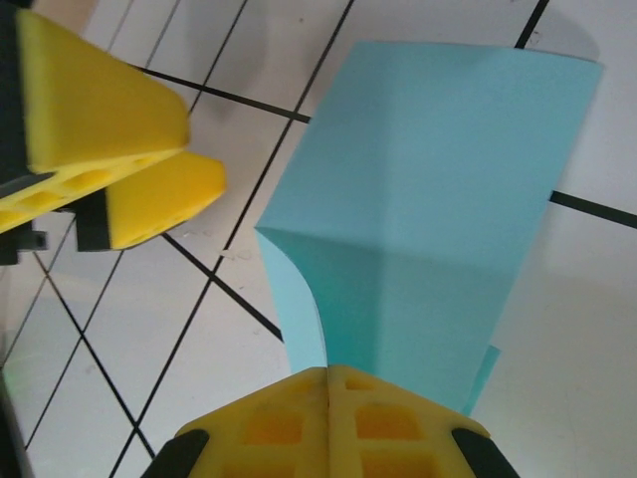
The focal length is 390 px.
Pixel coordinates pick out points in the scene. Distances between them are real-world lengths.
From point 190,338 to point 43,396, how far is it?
0.564 feet

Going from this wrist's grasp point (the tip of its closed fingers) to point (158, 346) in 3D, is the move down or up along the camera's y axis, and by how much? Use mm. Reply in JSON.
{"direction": "down", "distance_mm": 27}

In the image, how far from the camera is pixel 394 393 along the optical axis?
7.5 cm

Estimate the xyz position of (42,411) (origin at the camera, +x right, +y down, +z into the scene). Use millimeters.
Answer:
(-208, 127, 293)

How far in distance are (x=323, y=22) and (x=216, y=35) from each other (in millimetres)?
104

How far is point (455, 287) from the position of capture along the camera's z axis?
138mm

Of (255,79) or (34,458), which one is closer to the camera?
(255,79)

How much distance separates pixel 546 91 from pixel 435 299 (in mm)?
85

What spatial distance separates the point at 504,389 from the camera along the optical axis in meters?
0.127

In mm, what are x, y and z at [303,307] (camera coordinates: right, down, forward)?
(-6, 27, 164)

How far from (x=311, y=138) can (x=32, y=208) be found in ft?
0.411

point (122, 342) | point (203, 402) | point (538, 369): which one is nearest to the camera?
point (538, 369)

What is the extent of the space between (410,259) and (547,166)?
0.057 metres

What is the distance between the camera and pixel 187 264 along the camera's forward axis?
0.237 metres

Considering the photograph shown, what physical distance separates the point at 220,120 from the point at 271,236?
114 millimetres

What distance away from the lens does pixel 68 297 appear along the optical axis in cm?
31.5

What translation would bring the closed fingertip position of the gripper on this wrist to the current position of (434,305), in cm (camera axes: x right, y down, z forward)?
(3.9, -1.2, 4.6)

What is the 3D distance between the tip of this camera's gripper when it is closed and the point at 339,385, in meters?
0.015

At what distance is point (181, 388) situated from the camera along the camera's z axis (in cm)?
21.3

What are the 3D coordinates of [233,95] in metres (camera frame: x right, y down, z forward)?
(-0.055, -0.096, 0.254)

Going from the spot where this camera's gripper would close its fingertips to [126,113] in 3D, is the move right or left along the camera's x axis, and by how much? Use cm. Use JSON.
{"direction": "left", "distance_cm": 4.8}

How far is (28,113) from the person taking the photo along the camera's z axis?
79 mm

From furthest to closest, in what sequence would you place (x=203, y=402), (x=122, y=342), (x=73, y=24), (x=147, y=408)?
(x=73, y=24) > (x=122, y=342) > (x=147, y=408) > (x=203, y=402)

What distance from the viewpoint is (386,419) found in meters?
0.072

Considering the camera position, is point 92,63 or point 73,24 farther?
point 73,24

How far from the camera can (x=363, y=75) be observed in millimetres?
188
